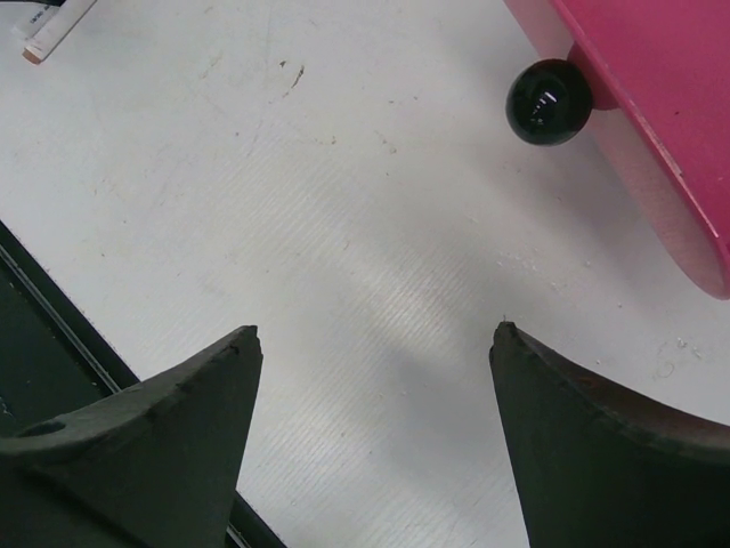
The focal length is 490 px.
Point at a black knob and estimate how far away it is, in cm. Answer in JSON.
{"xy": [551, 97], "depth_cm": 17.1}
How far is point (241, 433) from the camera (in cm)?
12.6
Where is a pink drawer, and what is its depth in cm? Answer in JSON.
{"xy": [722, 79], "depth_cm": 18.4}
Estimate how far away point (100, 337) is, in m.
0.354
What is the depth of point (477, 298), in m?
0.312
